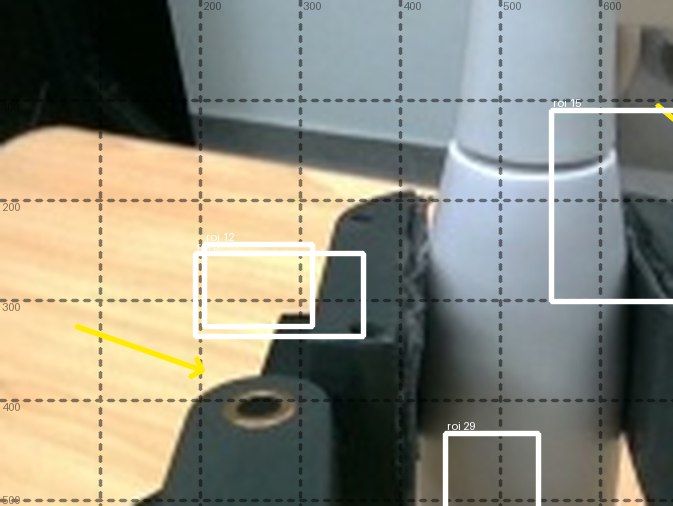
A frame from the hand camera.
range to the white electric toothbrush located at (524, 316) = 88 mm.
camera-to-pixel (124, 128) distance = 1519 mm.
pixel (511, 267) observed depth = 87 mm.
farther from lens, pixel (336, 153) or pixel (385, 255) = Pixel (336, 153).
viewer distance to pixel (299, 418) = 71 mm.
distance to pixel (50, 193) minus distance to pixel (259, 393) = 412 mm.
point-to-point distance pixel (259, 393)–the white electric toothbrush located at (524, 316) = 29 mm.
